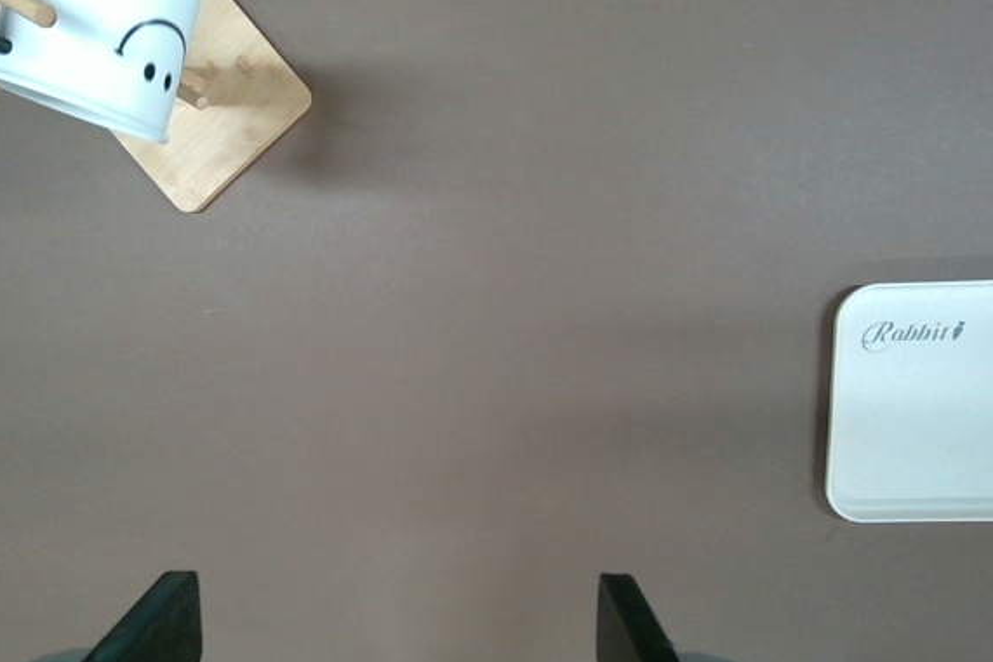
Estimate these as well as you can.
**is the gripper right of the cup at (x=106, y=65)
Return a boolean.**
true

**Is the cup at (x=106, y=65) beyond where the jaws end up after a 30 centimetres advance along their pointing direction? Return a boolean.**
false

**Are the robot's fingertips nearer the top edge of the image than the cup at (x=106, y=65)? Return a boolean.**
false

